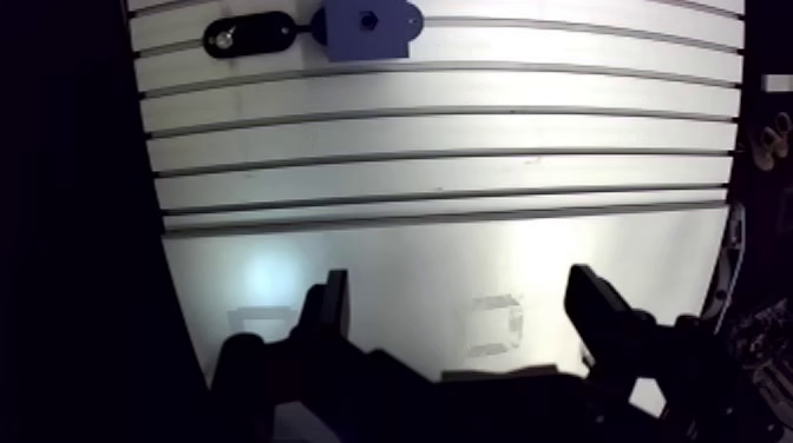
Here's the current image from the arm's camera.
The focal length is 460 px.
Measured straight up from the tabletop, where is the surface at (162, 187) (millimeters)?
It's 0 millimetres up.
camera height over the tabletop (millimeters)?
The camera is at 496 millimetres.
